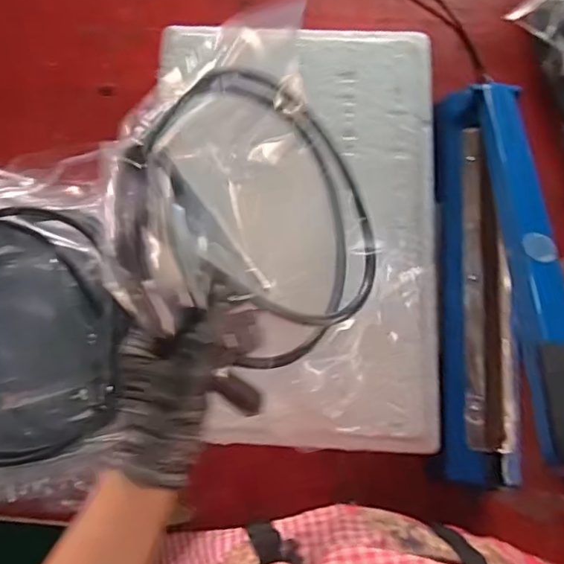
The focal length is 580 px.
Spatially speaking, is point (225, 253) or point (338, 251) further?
point (338, 251)

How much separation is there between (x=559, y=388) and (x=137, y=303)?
0.290m

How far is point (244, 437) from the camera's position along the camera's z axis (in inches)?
21.27

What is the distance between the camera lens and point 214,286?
0.396 metres

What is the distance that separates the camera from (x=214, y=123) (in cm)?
39.6

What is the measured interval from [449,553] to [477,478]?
0.118m

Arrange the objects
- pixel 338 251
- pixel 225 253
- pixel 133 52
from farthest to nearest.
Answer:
pixel 133 52 → pixel 338 251 → pixel 225 253

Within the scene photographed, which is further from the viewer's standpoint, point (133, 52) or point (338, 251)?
point (133, 52)

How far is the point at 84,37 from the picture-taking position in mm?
640

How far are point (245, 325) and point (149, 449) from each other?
0.110m

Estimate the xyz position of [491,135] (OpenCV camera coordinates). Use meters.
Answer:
(0.187, -0.136, 0.543)

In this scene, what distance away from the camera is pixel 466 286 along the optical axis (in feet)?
1.883

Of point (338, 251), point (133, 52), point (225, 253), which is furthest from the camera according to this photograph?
point (133, 52)

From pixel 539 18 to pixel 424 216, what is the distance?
0.279 m

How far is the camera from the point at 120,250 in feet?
1.140

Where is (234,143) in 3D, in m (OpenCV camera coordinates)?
(-0.036, -0.102, 0.411)

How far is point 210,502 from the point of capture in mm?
593

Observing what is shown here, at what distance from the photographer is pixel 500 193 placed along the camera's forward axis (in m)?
0.521

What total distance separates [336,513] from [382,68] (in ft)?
1.419

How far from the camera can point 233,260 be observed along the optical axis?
1.335 feet

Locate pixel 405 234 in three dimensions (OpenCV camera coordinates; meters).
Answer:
(0.117, -0.050, 0.584)

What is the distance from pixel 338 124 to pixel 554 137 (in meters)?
0.258
